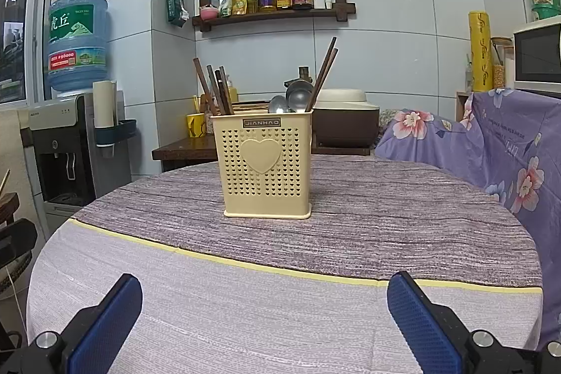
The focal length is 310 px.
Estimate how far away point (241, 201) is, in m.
0.462
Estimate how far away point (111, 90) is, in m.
0.940
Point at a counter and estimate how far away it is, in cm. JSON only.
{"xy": [288, 339], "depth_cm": 22.1}
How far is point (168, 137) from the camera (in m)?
1.243
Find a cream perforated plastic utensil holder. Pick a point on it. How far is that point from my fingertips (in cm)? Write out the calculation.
Where the fingertips would meet: pixel (267, 271), depth ≈ 12.9 cm
Cream perforated plastic utensil holder: pixel (267, 169), depth ≈ 43.4 cm
Forward = object depth - fingertip depth = 43.4 - 12.9 = 30.5 cm
Right of the fingertips ≈ 0.2 cm
Down from the fingertips ≈ -6.1 cm
Total distance = sqrt(forward^2 + right^2 + down^2) = sqrt(30.5^2 + 0.2^2 + (-6.1)^2) = 31.1 cm
